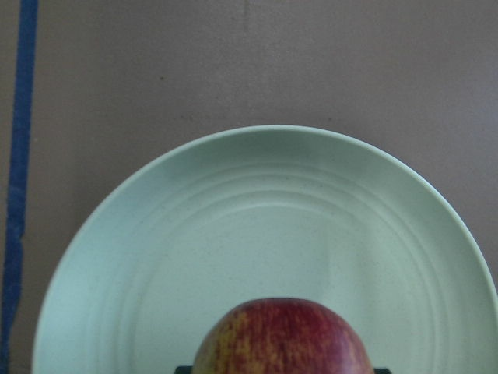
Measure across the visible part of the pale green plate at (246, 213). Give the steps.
True span ≈ 20.1 cm
Edges: (68, 249), (478, 249)
Span in the image = 478 - 68 = 410 px
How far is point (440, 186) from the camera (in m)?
0.21
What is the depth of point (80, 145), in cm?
20.3
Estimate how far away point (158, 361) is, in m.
0.19
